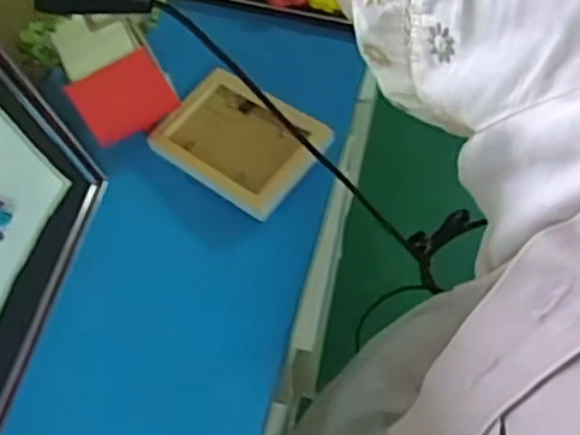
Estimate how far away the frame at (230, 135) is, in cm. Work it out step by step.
Edges: (183, 100), (302, 179)
Real span ≈ 14.4 cm
Span in the image = √((302 − 183)² + (179 − 100)²) = 143 px
Focal length ≈ 710 px
Depth = focal length × real span / span in the image = 710 × 14.4 / 143 = 71.5 cm
